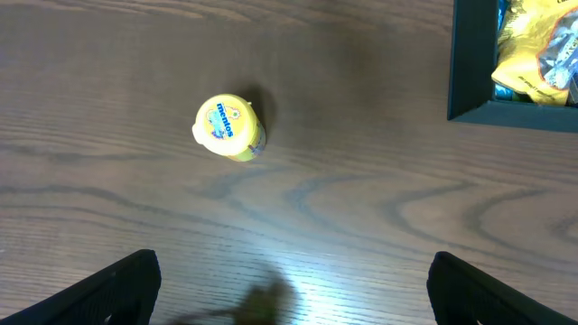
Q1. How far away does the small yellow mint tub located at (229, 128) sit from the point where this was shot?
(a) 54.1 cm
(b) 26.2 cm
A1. (b) 26.2 cm

